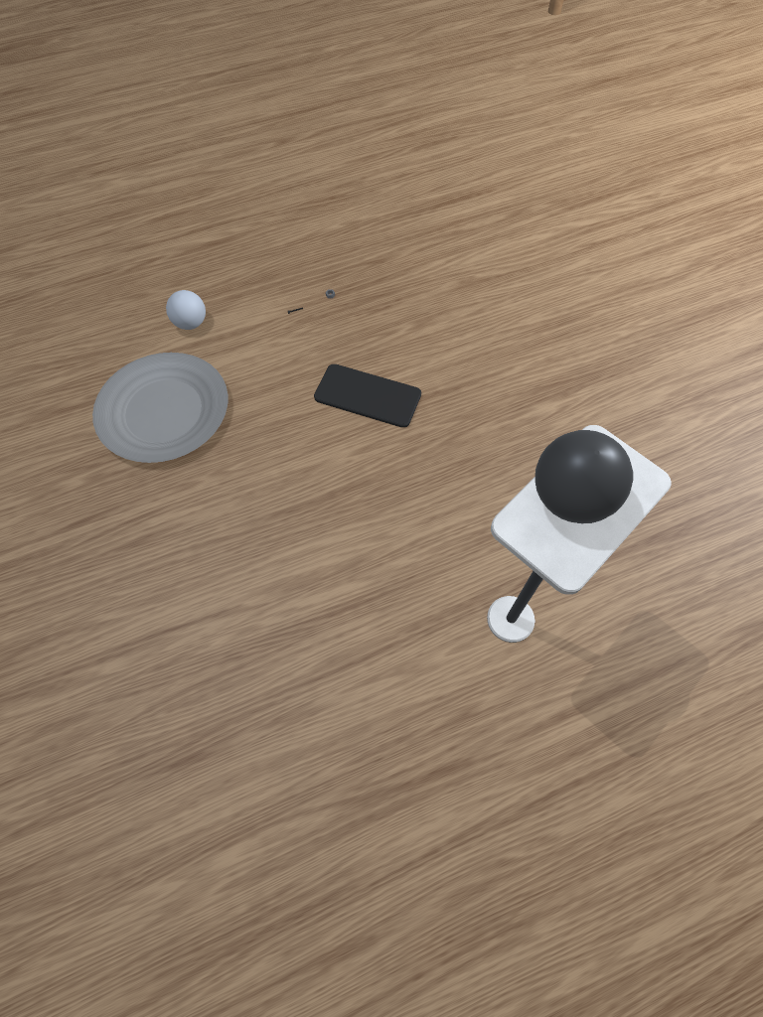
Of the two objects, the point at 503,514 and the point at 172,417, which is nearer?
the point at 503,514

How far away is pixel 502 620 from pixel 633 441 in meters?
0.33

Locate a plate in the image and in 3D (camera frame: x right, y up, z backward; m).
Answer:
(160, 407), at (-0.315, 0.144, -0.894)

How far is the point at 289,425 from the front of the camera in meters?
0.88

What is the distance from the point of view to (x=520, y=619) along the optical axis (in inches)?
29.47

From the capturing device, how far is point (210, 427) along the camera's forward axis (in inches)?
34.08

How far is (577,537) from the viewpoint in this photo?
0.46 metres

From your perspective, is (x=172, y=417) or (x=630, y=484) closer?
(x=630, y=484)

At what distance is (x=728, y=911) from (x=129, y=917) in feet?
1.95

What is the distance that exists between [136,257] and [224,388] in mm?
333

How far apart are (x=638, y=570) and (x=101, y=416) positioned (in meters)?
0.75

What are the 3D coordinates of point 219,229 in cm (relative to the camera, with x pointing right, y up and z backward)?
(-27.5, 47.2, -106.1)

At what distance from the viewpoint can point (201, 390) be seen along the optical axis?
0.90 m

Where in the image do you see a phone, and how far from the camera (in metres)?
(368, 395), 0.895 metres

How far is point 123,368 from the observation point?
909 mm

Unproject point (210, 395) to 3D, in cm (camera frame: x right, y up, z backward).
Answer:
(-24.5, 16.1, -89.5)

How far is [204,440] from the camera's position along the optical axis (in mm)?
853

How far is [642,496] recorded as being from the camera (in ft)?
1.57

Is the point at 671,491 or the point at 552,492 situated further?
the point at 671,491
